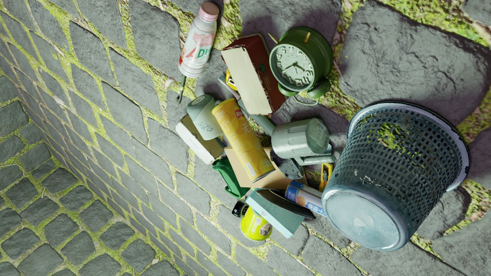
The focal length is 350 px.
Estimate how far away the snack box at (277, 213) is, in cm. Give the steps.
Edges: (250, 193), (297, 229)
Real span: about 17.9 cm
Apparent span = sqrt((297 - 250)^2 + (229 - 193)^2) = 59 px
Depth = focal length * real span / apparent span = 350 * 17.9 / 59 = 106.2 cm
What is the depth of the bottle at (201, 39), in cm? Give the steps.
Edges: (212, 2), (187, 77)
Real span: about 18.2 cm
Apparent span = sqrt((212 - 187)^2 + (77 - 2)^2) = 79 px
Depth = focal length * real span / apparent span = 350 * 18.2 / 79 = 80.6 cm
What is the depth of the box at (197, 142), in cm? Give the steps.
Edges: (179, 120), (218, 157)
Real span: about 17.2 cm
Apparent span = sqrt((218 - 179)^2 + (157 - 120)^2) = 54 px
Depth = focal length * real span / apparent span = 350 * 17.2 / 54 = 111.5 cm
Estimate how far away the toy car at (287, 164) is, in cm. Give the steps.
Edges: (270, 150), (302, 178)
Real span: about 10.5 cm
Apparent span = sqrt((302 - 270)^2 + (178 - 150)^2) = 43 px
Depth = focal length * real span / apparent span = 350 * 10.5 / 43 = 85.5 cm
